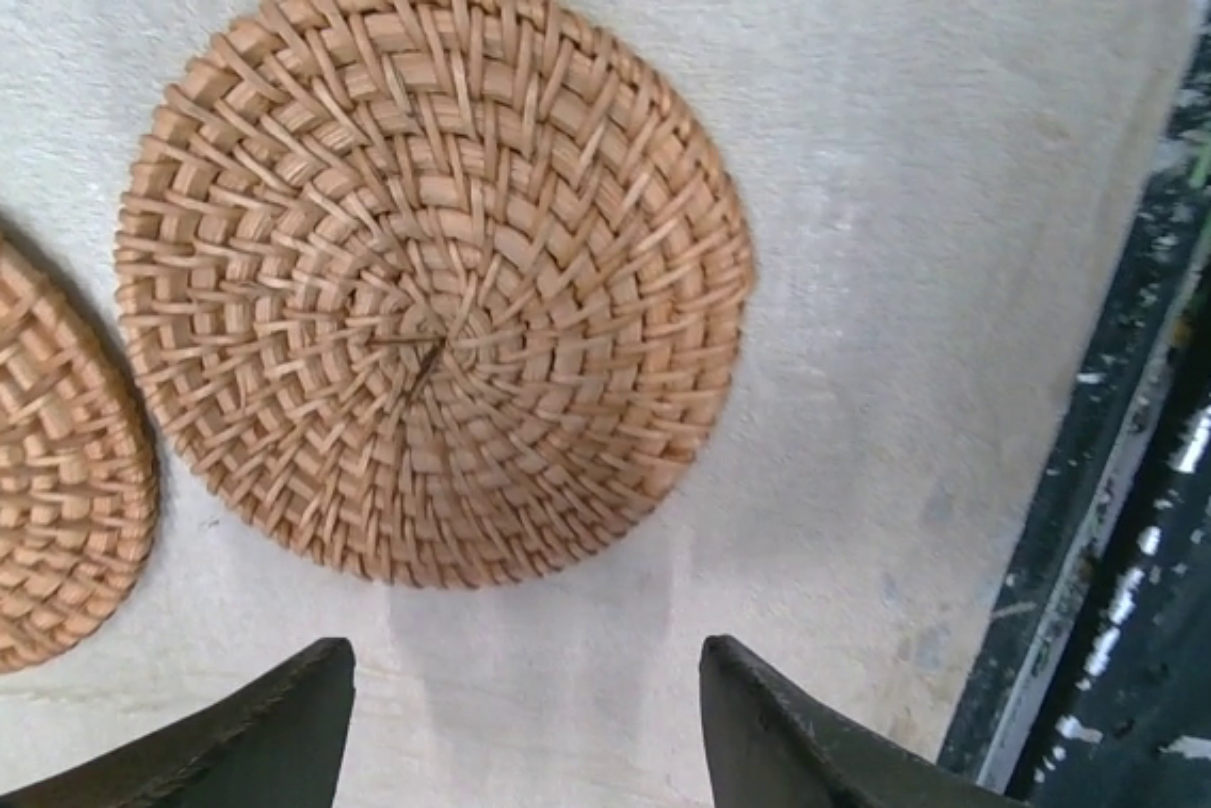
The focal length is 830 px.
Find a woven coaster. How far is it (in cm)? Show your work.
Position in the image: (436, 265)
Opposite edges: (120, 292), (747, 292)
Apparent size = 747 - 120 = 627 px
Actual size ~ 9.8 cm
Distance from the camera = focal length * actual size / apparent size = 830 * 9.8 / 627 = 13.0 cm
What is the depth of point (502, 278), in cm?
13.0
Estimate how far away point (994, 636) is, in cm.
18.0
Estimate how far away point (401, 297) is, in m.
0.130
